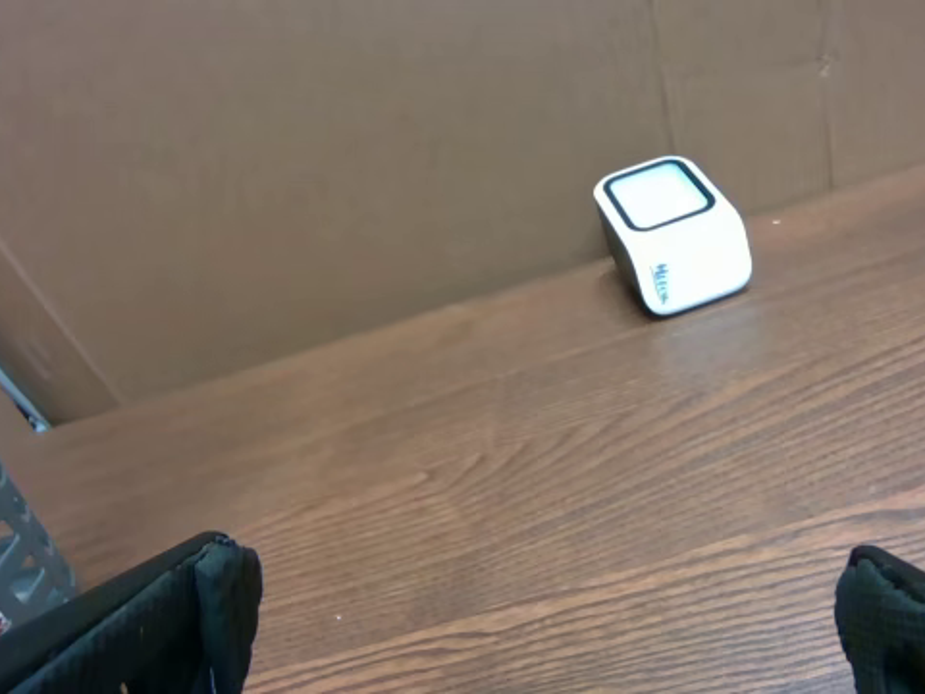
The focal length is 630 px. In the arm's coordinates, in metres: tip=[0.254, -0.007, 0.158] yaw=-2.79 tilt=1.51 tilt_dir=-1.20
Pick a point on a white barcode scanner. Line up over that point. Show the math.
White barcode scanner: at (677, 234)
Going straight down, the gripper lands: below the picture
Offset right in the picture ≈ 0.076 m
Offset up in the picture ≈ 0.383 m
Picture right, in the arm's axes = (cos(yaw), sin(yaw)) = (cos(-2.79), sin(-2.79)) = (-0.939, -0.344)
Picture up, in the arm's axes = (-sin(yaw), cos(yaw)) = (0.344, -0.939)
Move = offset right · picture right + offset up · picture up = 0.076 · (-0.939, -0.344) + 0.383 · (0.344, -0.939) = (0.060, -0.386) m
Target = tip + move = (0.254, -0.007) + (0.060, -0.386) = (0.314, -0.393) m
Distance to move = √(0.060² + (-0.386)²) = 0.391 m
Already lined up (within 0.02 m)? 0.391 ≥ 0.02, so no
